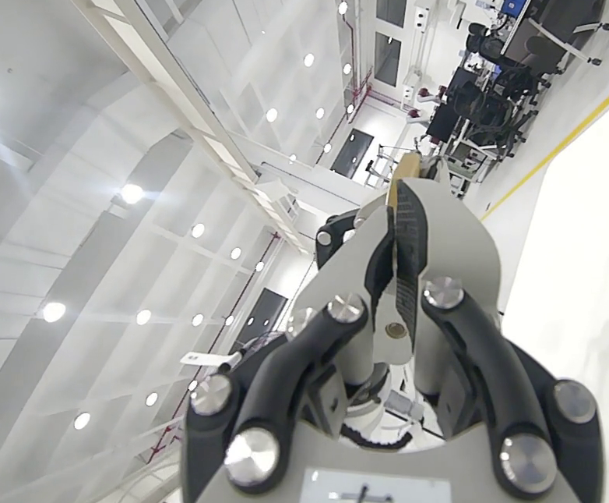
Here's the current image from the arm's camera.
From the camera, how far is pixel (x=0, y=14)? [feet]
8.4 ft
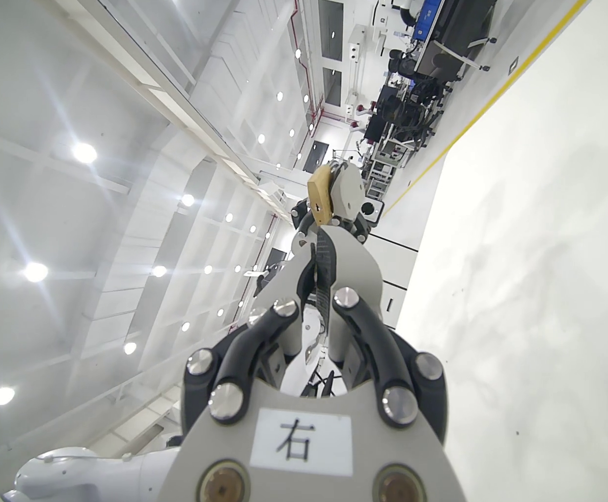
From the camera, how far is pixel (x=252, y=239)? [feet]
21.4 ft
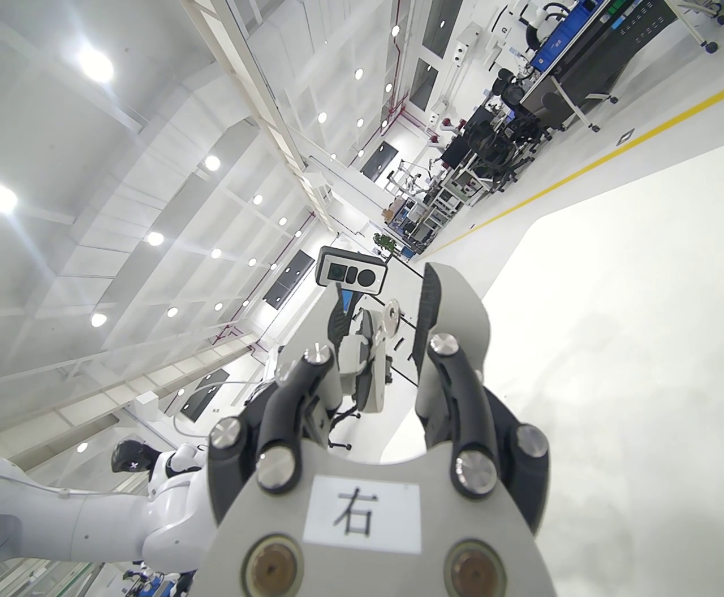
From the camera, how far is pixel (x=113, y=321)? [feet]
12.4 ft
